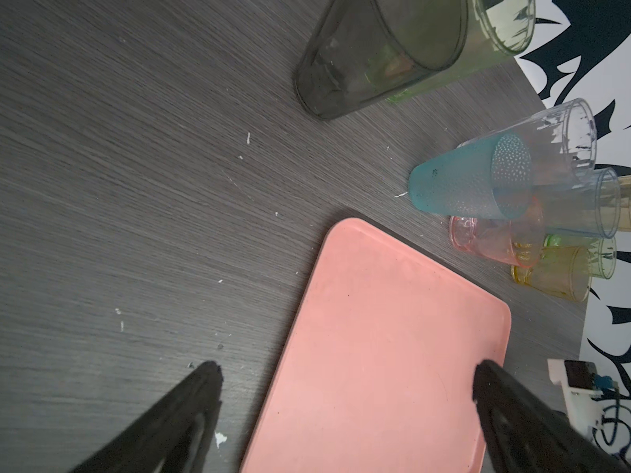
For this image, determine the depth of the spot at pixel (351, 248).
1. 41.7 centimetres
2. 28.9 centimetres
2
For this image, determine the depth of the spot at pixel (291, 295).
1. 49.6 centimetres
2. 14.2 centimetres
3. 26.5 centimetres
3
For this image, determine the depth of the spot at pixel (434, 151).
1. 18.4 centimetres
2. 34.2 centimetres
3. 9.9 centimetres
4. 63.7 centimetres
2
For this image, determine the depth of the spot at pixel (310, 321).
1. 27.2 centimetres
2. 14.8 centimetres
1
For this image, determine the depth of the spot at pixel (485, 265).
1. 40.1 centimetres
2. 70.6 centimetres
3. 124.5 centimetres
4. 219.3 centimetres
1
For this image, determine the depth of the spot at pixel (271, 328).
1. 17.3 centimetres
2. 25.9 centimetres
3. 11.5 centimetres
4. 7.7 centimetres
2
